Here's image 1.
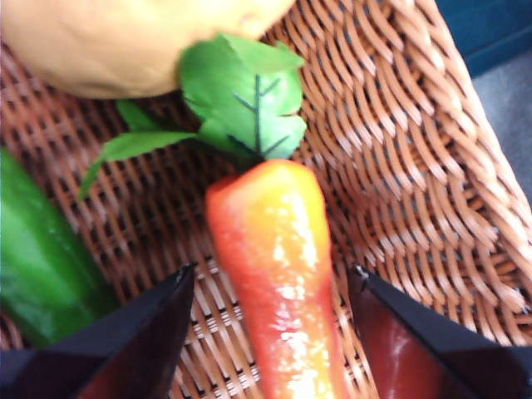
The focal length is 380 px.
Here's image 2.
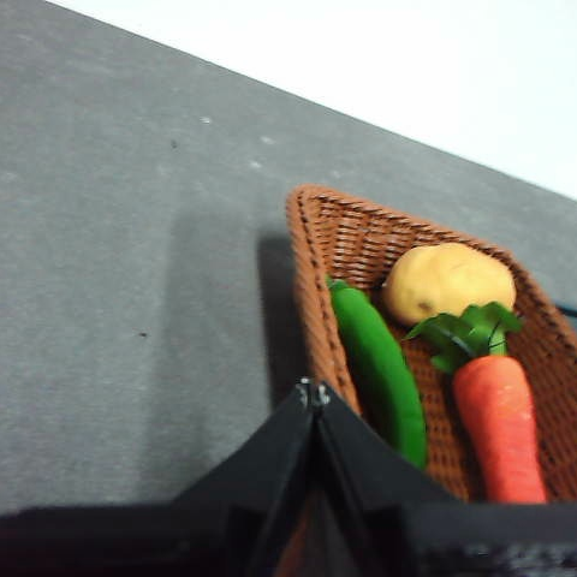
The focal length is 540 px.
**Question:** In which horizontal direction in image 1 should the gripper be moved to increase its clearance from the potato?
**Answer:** right

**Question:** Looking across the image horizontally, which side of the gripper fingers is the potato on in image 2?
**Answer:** right

